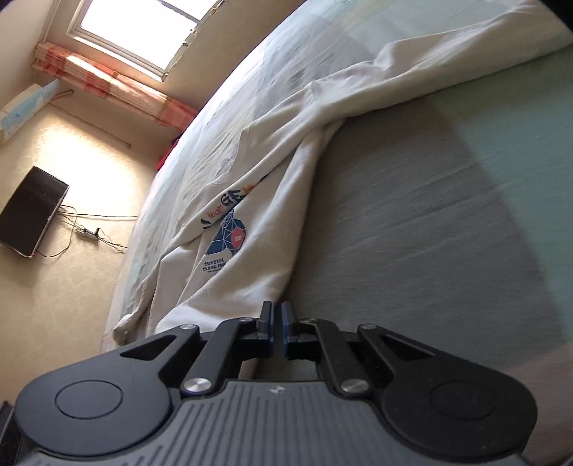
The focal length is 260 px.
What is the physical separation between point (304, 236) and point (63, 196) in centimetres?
220.3

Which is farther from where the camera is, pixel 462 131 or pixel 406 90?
pixel 406 90

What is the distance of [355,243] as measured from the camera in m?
0.189

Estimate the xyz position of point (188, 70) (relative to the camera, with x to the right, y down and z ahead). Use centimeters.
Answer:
(-86.2, -169.4, 208.6)

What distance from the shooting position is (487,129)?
125 millimetres

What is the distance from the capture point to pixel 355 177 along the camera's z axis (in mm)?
213

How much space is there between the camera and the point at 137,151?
7.891 ft

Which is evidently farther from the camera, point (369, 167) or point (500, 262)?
point (369, 167)

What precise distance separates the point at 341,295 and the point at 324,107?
188mm

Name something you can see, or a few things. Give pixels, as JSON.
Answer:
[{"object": "sweatshirt", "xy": [250, 229]}]

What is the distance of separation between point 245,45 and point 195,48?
0.483 meters

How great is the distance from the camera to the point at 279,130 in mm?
310

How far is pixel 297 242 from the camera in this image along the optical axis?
22.5 cm

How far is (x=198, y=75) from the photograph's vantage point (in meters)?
2.129

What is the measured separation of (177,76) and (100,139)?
1.005m

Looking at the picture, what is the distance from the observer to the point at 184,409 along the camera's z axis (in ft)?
0.158

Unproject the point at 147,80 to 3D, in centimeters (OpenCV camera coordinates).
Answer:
(-131.8, -167.8, 209.6)

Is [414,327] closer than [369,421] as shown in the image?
No
